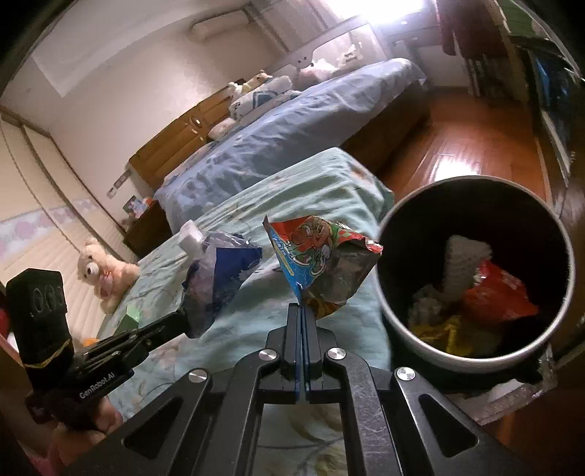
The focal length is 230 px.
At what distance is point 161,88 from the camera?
175.7 cm

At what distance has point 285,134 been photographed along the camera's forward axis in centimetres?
67.7

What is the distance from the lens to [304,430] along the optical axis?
11.0cm

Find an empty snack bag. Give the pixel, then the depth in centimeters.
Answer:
(322, 264), 12.1 centimeters

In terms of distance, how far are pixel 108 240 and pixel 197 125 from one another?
1.59 m

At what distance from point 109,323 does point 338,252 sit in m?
0.70

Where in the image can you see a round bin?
[406, 314]

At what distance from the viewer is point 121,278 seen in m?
0.52

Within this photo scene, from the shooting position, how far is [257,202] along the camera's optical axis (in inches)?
14.69

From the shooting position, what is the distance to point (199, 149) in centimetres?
203.3

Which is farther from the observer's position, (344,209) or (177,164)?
(177,164)

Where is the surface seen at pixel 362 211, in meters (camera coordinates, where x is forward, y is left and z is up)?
(0.238, -0.072, 0.045)

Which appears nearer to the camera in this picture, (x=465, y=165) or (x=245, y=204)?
(x=245, y=204)

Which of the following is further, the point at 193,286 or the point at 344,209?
the point at 344,209

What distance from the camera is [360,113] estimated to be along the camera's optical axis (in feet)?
2.68

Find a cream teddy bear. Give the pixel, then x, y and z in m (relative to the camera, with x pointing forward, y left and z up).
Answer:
(104, 269), at (0.468, 0.550, -0.049)

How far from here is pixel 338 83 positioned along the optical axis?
829 millimetres

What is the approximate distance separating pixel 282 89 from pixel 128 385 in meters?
2.00

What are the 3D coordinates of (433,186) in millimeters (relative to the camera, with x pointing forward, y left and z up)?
(212, -153, 73)

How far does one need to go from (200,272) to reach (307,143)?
0.68 metres
